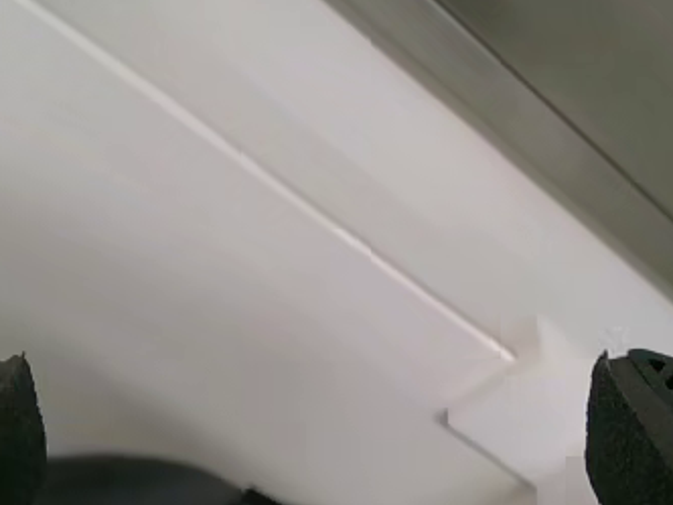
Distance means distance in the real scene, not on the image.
The estimated distance from point (5, 169) to point (67, 414) is 148 mm.
Point (27, 15) sits 292 mm from the camera.
Along the camera's viewing axis, point (153, 319) is 374 mm out.
The distance from the camera to point (485, 84) is 424 mm.
Of point (67, 414) and point (5, 169), nearest the camera position is point (5, 169).
The estimated depth of point (71, 39) from the camera is 296 mm.
Point (465, 443) has a depth from the camera of 388 mm.
